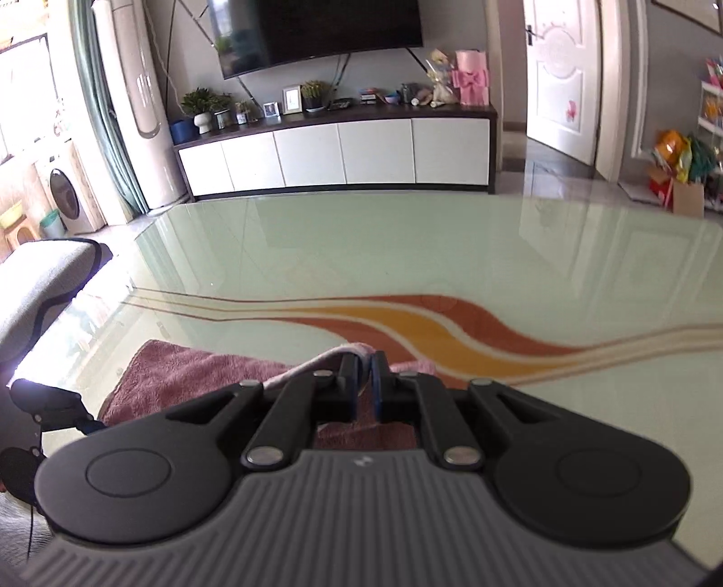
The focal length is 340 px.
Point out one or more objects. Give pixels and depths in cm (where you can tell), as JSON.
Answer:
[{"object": "white cabinet", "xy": [335, 153], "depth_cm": 169.0}, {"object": "towel", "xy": [180, 375], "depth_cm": 32.3}, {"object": "grey chair", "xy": [40, 280]}]

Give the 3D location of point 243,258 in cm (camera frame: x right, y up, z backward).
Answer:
(-20.2, 3.6, -51.9)

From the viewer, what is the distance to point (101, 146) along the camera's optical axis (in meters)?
1.706

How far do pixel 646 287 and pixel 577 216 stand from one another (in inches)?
7.71

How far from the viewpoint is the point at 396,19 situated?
4.346ft

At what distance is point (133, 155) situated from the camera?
71.96 inches

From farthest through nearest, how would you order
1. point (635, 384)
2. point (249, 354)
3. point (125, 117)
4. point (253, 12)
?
point (125, 117), point (253, 12), point (249, 354), point (635, 384)

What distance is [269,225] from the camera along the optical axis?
0.595 meters

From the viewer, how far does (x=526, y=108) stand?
2.330m

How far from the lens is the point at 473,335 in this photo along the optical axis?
34.1 cm

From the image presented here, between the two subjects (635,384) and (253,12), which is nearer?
(635,384)

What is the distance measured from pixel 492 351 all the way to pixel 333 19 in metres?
1.829

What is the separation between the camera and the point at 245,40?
59.70 inches

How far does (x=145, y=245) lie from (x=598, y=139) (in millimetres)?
2446

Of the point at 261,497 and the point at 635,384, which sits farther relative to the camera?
the point at 635,384

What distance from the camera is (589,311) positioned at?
336 mm

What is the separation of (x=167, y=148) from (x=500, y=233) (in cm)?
235.7

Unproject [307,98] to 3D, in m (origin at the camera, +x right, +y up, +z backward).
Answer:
(-0.356, 1.084, -1.769)
